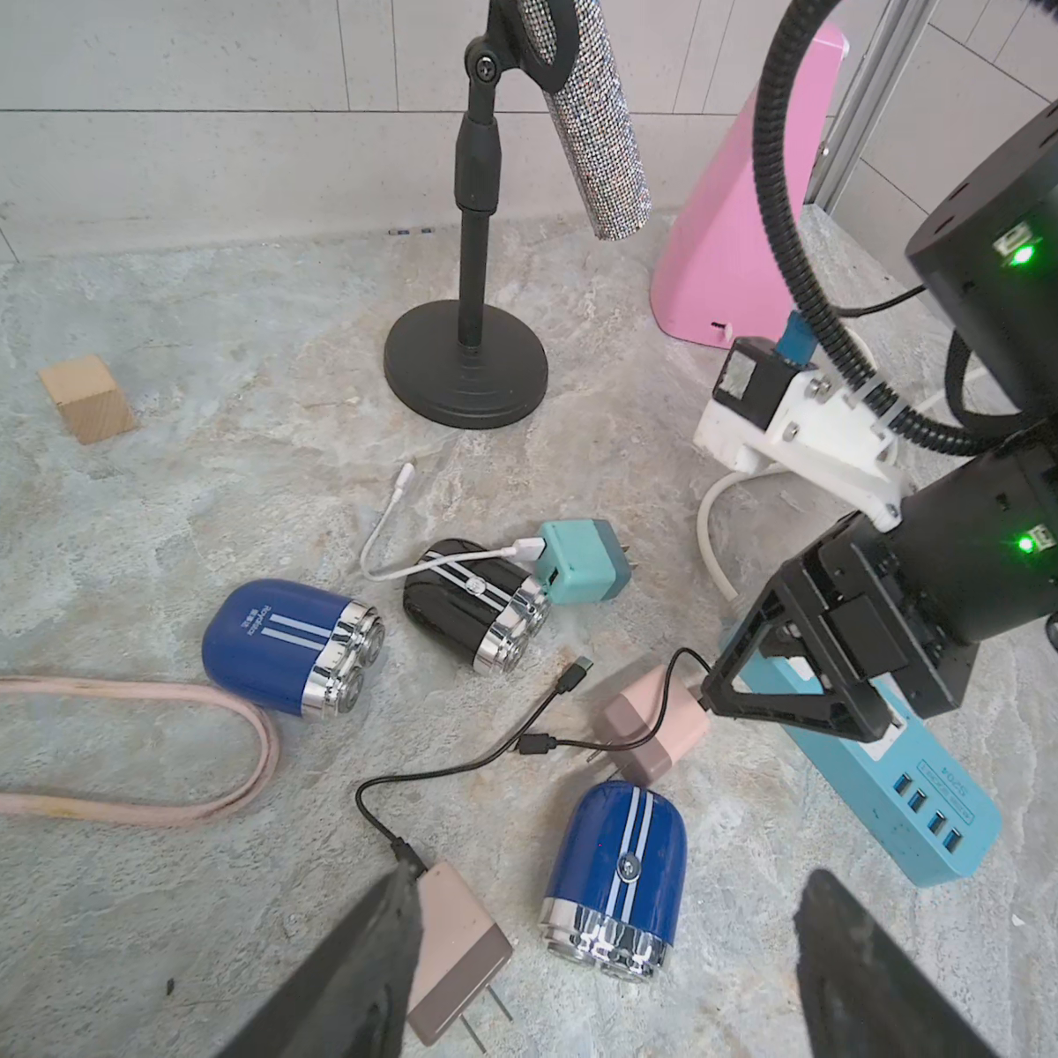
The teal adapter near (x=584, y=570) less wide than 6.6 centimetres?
Yep
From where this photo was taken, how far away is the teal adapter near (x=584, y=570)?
Around 32.9 centimetres
